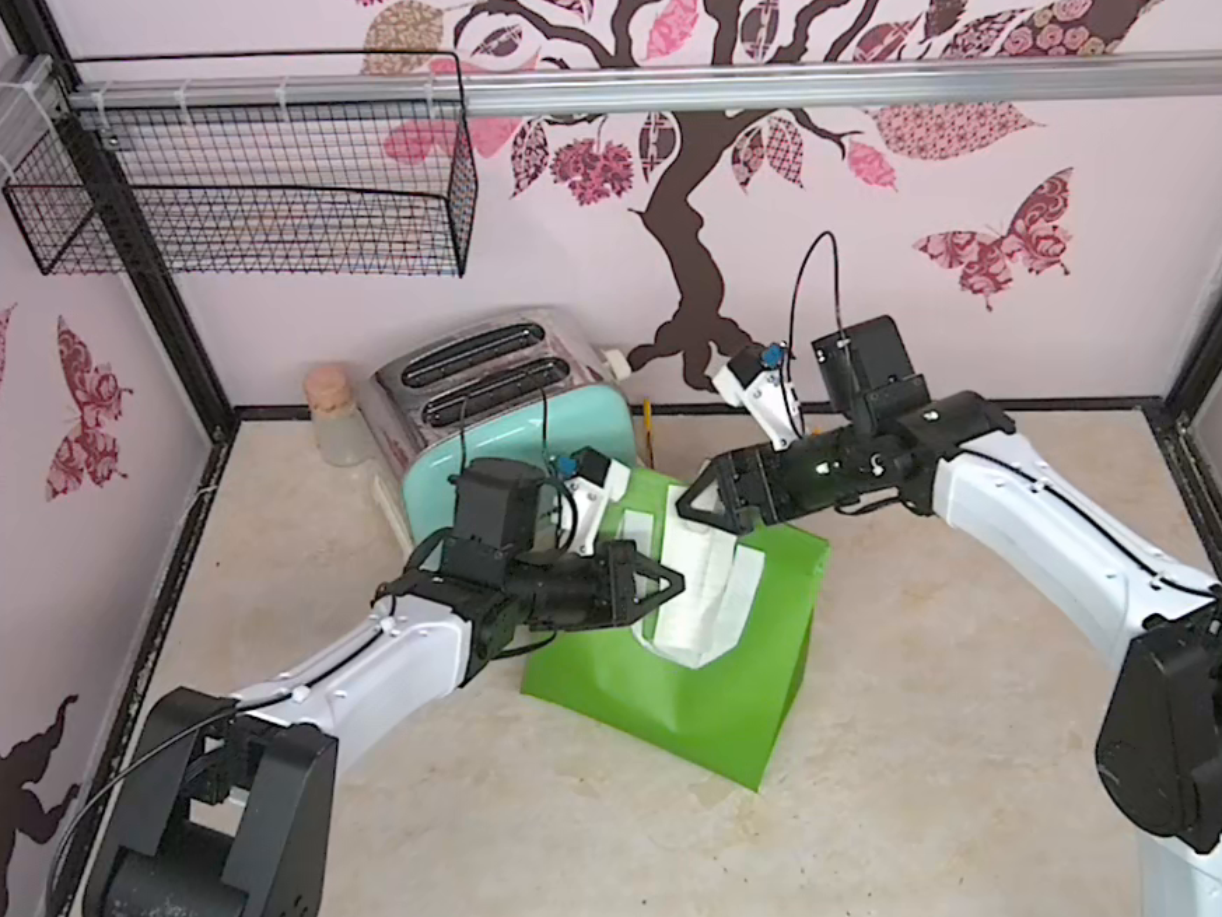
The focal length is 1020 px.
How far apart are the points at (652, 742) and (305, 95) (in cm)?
65.6
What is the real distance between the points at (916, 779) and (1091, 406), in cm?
56.5
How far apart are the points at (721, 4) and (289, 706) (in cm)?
71.6
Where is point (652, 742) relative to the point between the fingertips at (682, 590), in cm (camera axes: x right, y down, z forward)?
-2.6, 13.7, 2.3
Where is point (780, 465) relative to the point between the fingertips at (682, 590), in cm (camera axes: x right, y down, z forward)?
7.7, -10.5, -6.9
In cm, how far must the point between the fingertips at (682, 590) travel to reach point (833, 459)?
18.3
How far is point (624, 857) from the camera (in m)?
0.892
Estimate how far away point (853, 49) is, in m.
0.945
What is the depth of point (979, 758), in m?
0.945
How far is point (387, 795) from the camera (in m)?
0.927
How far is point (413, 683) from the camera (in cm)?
61.8
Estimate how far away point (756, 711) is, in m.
0.869
